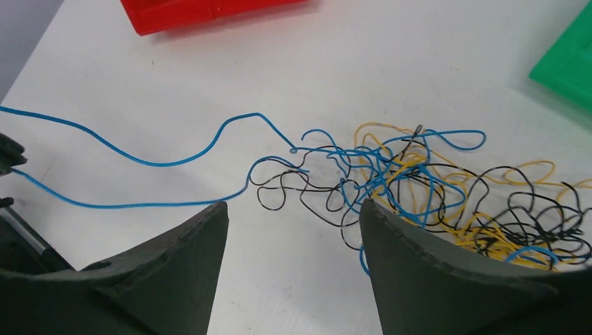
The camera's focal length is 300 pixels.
(1) Moving forward 0.6 m along where it's aimed, does the hand stay short of the R-hand red bin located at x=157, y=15?
Solution: nope
(2) Lateral offset, tool tip to the R-hand red bin in m? Tell me briefly.
Solution: Probably 0.170 m to the left.
